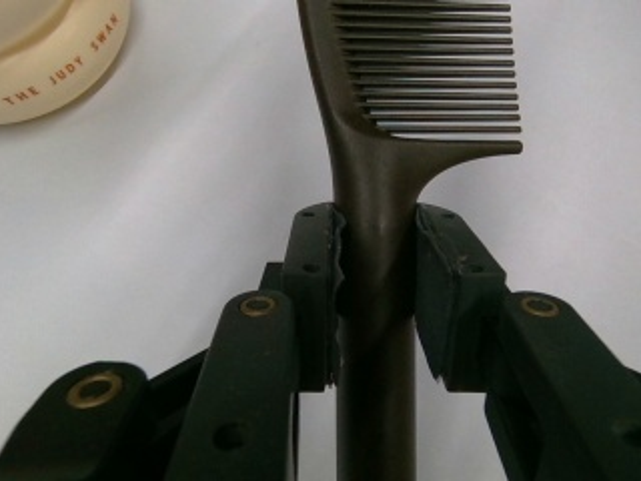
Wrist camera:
Input: Tell me whether pixel (173, 387) is closer to the camera than pixel (359, 213). (yes/no)
Output: yes
Input: Tell me whether pixel (501, 315) is closer to the camera than pixel (267, 177). (yes/no)
Output: yes
Input: Tell me whether pixel (431, 255) is closer to the camera than pixel (13, 187). (yes/no)
Output: yes
Input: Would you say pixel (557, 119) lies more than 9 centimeters from where the camera is? (yes/no)
Output: yes
Input: In three-dimensional space, how far apart are pixel (267, 177) and pixel (173, 387) in cm?
Output: about 11.5 centimeters
Input: Find the distance between pixel (359, 213) and pixel (431, 255). (in cm)
Output: about 1.9 centimeters
